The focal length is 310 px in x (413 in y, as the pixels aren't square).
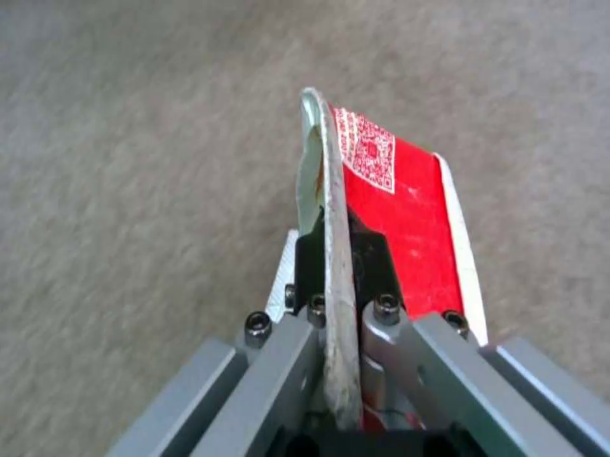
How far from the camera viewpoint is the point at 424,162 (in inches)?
6.94

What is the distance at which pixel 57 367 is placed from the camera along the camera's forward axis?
5.59 inches

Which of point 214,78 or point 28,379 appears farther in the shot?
point 214,78

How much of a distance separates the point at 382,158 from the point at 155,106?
16.5 centimetres

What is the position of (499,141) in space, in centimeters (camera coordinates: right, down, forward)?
(14.7, -5.0, 23.5)

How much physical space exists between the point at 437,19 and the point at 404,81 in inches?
3.85

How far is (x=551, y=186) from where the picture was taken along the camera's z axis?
0.712 feet

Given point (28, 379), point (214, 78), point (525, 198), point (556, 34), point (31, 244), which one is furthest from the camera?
point (556, 34)

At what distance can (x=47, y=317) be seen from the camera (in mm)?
151

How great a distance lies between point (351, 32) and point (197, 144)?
0.558 ft

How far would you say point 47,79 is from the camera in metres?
0.228

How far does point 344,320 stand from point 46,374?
14.0 cm

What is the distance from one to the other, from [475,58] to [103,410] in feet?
1.110

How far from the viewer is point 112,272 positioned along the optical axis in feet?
0.538

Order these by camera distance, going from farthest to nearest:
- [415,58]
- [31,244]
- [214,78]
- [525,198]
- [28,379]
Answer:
[415,58] > [214,78] > [525,198] > [31,244] > [28,379]

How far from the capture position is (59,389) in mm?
138

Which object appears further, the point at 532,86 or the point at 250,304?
the point at 532,86

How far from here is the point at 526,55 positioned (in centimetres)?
29.5

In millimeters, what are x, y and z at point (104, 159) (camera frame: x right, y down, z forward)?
(-129, -34, 198)

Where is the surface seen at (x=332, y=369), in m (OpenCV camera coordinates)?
(0.008, 0.030, 0.088)

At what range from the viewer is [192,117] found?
0.726 ft

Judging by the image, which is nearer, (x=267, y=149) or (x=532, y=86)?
(x=267, y=149)

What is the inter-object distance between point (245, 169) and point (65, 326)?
11.4 cm
